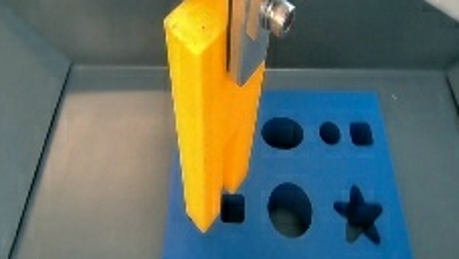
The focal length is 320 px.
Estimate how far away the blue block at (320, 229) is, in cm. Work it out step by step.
Real size ≈ 22.5 cm
Edges: (166, 229), (405, 229)
Apparent size = 405 - 166 = 239 px
Distance from the camera = focal length * real size / apparent size = 320 * 22.5 / 239 = 30.1 cm
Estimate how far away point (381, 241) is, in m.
0.29
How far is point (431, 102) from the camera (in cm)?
40.5
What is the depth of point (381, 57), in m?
0.42
